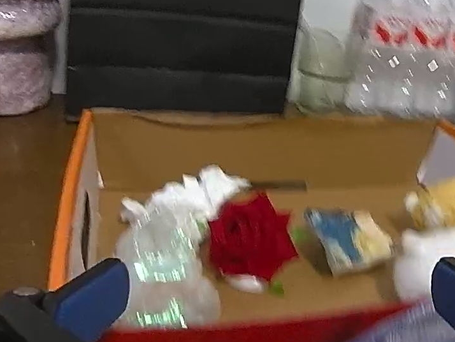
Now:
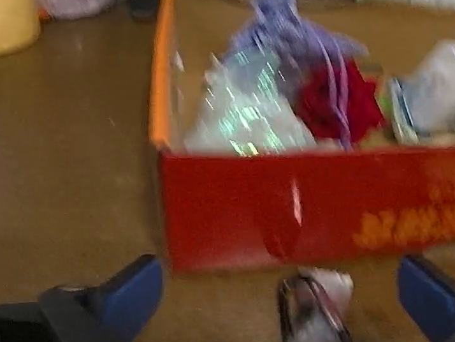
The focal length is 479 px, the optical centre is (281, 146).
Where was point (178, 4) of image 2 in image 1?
[97, 124]
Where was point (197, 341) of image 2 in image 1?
out of view
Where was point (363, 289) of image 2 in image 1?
out of view
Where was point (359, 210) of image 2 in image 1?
out of view
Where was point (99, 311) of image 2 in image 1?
on the gripper
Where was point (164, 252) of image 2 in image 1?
out of view
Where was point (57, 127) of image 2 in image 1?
out of view
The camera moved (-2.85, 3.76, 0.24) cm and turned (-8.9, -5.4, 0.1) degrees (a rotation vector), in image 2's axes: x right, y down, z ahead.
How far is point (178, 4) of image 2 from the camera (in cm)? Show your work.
Same point in image 1: (97, 124)
Lens distortion: too large to triangulate
Depth ≈ 36.2 cm
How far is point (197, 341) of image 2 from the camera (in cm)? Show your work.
Same point in image 1: out of view, so can't triangulate
Depth ≈ 18.7 cm
